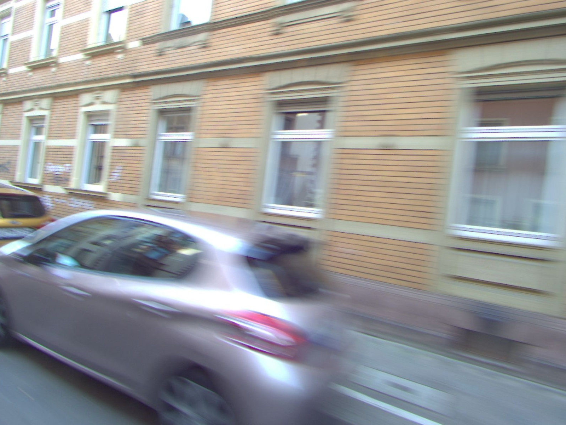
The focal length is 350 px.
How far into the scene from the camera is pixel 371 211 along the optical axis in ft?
17.5

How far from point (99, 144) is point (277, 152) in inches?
255

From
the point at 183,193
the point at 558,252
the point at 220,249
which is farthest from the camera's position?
the point at 183,193

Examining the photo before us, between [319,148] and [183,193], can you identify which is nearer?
[319,148]

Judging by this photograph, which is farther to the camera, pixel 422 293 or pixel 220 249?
pixel 422 293

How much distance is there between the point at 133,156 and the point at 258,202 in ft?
12.0

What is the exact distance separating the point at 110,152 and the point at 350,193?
20.2ft

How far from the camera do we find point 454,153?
4891 millimetres

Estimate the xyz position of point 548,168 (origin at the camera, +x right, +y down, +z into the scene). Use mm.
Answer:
(3542, -558, 4842)

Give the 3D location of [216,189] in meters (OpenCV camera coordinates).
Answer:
(-1.30, -0.43, 6.77)

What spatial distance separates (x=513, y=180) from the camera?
197 inches

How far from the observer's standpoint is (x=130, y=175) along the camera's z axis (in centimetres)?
802

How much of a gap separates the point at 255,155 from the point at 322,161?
1.22 meters

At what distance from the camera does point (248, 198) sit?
639 centimetres

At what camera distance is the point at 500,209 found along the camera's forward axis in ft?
16.5

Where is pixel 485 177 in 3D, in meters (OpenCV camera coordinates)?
(2.90, -0.47, 5.15)

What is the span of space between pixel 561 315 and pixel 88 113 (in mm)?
10317

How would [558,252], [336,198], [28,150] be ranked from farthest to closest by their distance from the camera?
[28,150], [336,198], [558,252]

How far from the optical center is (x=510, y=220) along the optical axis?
488 centimetres

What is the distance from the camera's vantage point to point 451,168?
193 inches

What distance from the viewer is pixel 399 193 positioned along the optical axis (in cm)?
517

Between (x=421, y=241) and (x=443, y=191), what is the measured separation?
2.35 feet

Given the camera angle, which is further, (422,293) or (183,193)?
(183,193)
